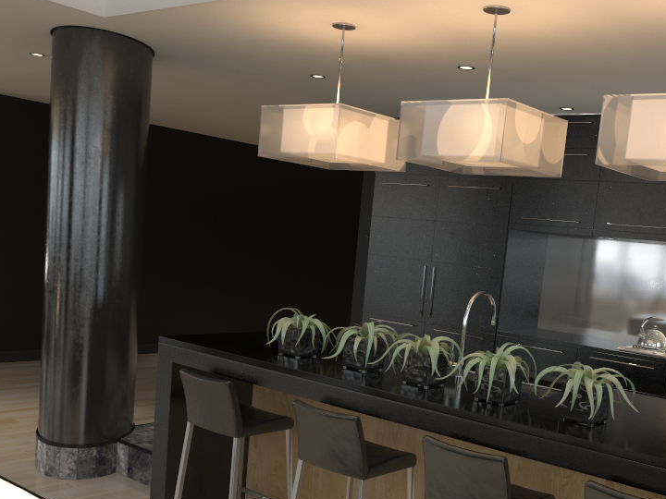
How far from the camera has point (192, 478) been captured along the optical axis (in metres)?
4.41

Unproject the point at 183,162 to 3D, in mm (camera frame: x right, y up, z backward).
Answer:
(-1814, 1045, -10345)

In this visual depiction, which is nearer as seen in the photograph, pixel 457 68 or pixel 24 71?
pixel 457 68

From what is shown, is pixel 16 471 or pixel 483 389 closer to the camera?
pixel 483 389

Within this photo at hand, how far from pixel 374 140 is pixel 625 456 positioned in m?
2.11

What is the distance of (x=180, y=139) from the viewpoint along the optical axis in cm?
1030

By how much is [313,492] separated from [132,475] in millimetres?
1460

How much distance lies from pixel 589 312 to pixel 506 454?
344cm

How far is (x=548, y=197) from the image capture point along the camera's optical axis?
626 cm

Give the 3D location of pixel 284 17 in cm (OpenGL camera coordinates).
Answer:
(-24, 115, -430)

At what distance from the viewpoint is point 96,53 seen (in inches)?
200

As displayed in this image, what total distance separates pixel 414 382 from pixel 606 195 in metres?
3.10

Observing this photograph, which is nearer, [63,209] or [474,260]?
[63,209]

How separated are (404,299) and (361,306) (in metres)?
0.52

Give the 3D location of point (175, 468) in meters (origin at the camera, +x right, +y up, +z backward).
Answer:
(-0.85, -1.17, -4.32)

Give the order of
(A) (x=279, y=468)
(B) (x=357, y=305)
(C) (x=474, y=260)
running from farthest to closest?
(B) (x=357, y=305) > (C) (x=474, y=260) > (A) (x=279, y=468)

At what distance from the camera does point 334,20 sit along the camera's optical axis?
14.0ft

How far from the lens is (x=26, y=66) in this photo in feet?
22.1

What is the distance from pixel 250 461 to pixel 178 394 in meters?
0.69

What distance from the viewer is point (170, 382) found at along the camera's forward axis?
4.27 m

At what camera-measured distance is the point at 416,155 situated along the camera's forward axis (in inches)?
143

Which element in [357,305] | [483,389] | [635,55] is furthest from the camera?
[357,305]

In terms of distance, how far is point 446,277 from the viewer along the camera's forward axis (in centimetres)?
686
